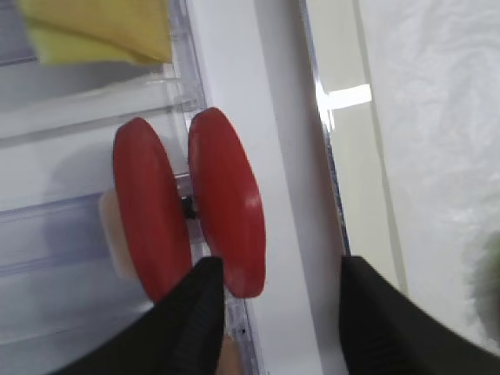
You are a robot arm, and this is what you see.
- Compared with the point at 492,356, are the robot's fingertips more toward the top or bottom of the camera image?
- top
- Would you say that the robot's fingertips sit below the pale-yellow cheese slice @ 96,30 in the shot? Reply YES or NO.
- YES
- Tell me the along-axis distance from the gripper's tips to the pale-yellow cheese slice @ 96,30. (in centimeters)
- 7.2 centimeters
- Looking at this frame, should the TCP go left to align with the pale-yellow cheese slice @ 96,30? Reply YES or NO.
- YES
